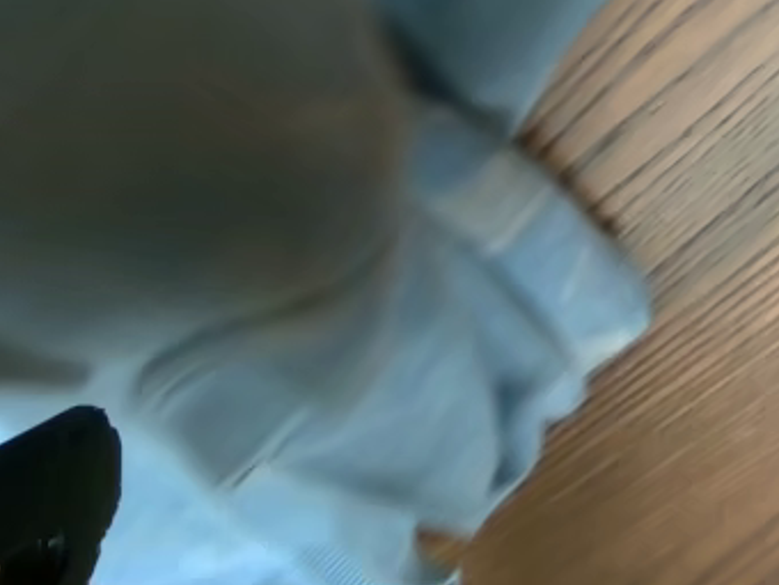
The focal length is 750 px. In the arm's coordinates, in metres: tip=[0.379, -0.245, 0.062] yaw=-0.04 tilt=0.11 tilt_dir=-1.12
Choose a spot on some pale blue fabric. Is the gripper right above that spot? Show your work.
Pale blue fabric: at (113, 193)
Going straight down, the gripper lands at: (455, 201)
Gap right in the picture ~ -0.062 m
Gap up in the picture ~ 0.006 m
Picture right, in the arm's axes = (cos(yaw), sin(yaw)) = (cos(-0.04), sin(-0.04)) = (0.999, -0.040)
Picture up, in the arm's axes = (-sin(yaw), cos(yaw)) = (0.040, 0.999)
Move = gap right * picture right + gap up * picture up = -0.062 * (0.999, -0.040) + 0.006 * (0.040, 0.999) = (-0.062, 0.008) m
Goal = tip + move = (0.379, -0.245) + (-0.062, 0.008) = (0.317, -0.237) m
Distance to move = sqrt((-0.062)**2 + 0.008**2) = 0.063 m
Lined up (within 0.02 m)? 0.063 >= 0.02, so no
